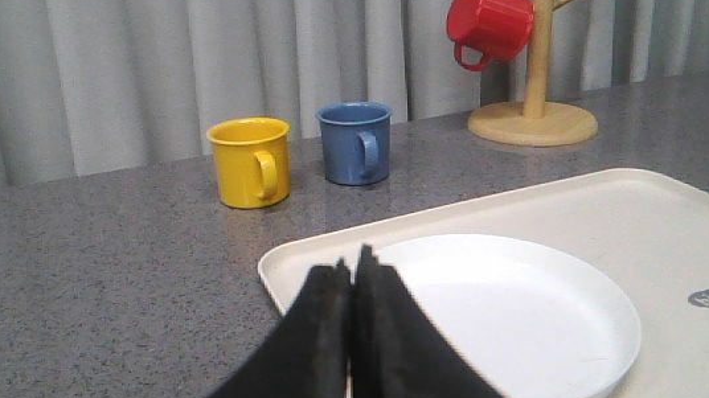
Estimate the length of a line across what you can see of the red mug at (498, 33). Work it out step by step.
Actual size: about 9.2 cm
Endpoints: (447, 19), (527, 41)
Apparent size = sqrt((527 - 447)^2 + (41 - 19)^2) = 83 px
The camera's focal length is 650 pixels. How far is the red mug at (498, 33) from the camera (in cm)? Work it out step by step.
Distance from the camera = focal length * actual size / apparent size = 650 * 9.2 / 83 = 72.0 cm
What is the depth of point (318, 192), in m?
0.636
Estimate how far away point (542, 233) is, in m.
0.528
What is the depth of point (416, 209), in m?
0.589
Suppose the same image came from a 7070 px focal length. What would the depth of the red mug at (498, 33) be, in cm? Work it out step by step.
Distance from the camera = focal length * actual size / apparent size = 7070 * 9.2 / 83 = 783.7 cm
